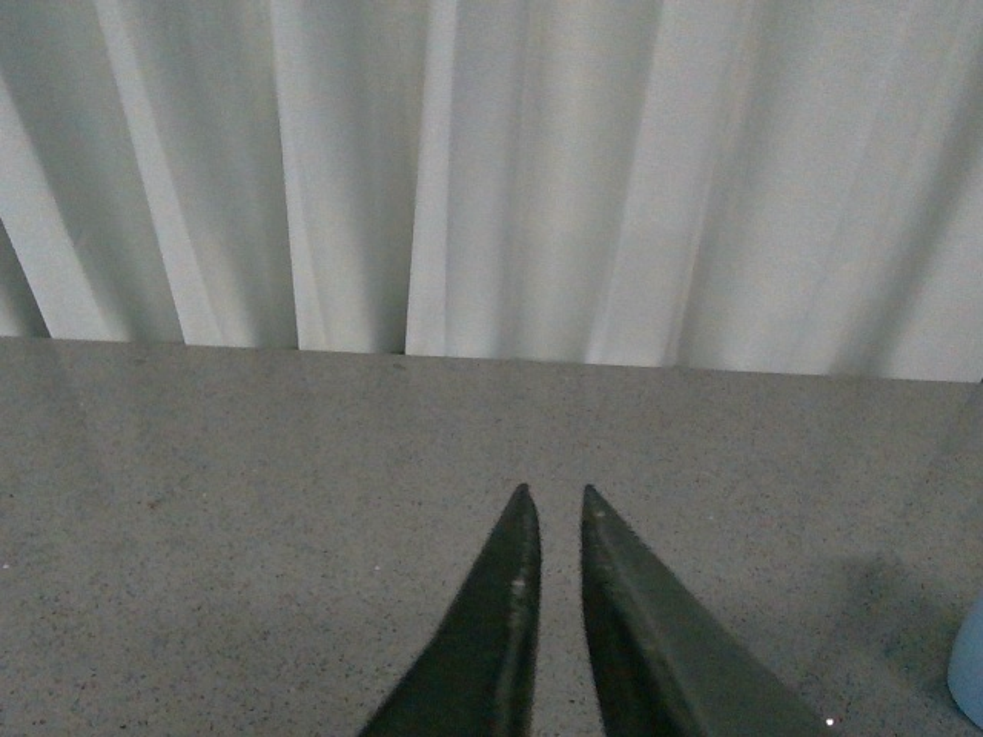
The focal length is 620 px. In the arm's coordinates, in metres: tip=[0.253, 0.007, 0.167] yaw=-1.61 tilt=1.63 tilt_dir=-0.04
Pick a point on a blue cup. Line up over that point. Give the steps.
Blue cup: at (960, 684)
Spot straight below the gripper: below the picture
Offset right in the picture ≈ 0.273 m
Offset up in the picture ≈ 0.153 m
Picture right, in the arm's axes = (cos(yaw), sin(yaw)) = (cos(-1.61), sin(-1.61)) = (-0.039, -0.999)
Picture up, in the arm's axes = (-sin(yaw), cos(yaw)) = (0.999, -0.039)
Move = offset right × picture right + offset up × picture up = 0.273 × (-0.039, -0.999) + 0.153 × (0.999, -0.039) = (0.142, -0.279) m
New position = tip + move = (0.253, 0.007) + (0.142, -0.279) = (0.395, -0.272) m
Length of the move = √(0.142² + (-0.279)²) = 0.313 m
Lined up already (within 0.02 m)? 0.313 ≥ 0.02, so no
